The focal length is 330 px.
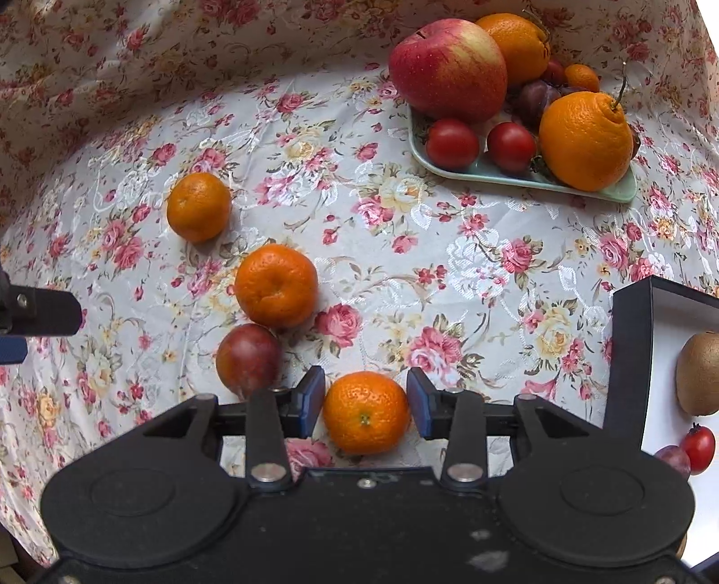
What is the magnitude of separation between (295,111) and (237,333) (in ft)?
0.566

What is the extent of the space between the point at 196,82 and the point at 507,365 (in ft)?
1.169

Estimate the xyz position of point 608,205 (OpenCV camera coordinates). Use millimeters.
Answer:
(182, -68, 201)

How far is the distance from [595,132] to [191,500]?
0.237 meters

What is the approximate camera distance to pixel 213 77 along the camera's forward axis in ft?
0.812

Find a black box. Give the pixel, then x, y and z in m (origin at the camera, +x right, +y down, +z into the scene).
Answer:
(629, 351), at (0.151, 0.033, 0.149)

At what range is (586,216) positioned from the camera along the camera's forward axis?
197mm

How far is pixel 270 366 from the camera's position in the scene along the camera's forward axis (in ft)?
0.495

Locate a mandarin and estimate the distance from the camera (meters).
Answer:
(366, 412), 0.121 meters

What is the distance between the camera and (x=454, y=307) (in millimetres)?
181

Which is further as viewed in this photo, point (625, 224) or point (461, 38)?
point (625, 224)

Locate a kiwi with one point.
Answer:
(699, 373)

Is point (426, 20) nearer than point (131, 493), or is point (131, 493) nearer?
point (131, 493)

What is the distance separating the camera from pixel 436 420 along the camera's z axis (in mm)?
92

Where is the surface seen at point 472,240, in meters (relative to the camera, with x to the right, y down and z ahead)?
(0.062, -0.032, 0.192)

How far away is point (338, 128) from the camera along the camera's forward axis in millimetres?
218

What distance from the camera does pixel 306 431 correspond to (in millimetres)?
95

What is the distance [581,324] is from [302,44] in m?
0.309

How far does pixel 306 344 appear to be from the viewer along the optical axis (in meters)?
0.178

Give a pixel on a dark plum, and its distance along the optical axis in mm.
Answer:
(248, 360), 147 mm

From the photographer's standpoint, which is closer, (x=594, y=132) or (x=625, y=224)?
(x=594, y=132)
